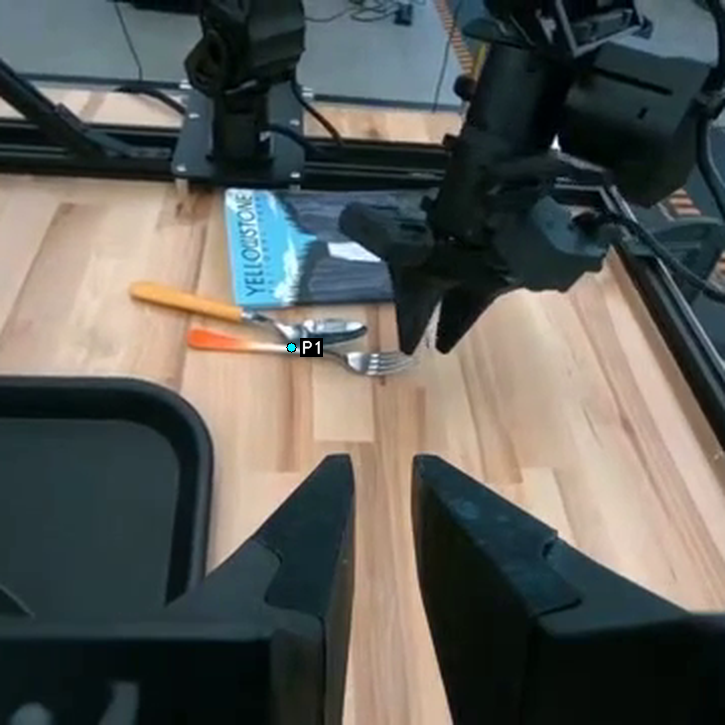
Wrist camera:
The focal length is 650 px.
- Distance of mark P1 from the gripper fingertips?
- It measures 39.5 cm.
